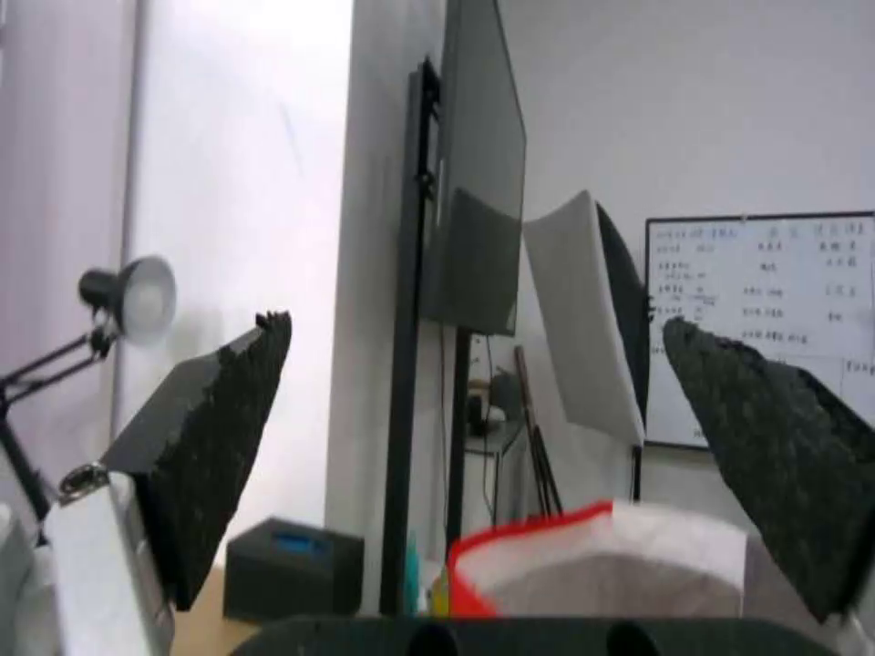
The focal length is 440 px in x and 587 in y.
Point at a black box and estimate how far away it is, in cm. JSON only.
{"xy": [287, 568], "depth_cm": 69.9}
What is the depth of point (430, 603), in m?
1.075
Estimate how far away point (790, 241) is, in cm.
227.4
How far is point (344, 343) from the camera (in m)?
0.869
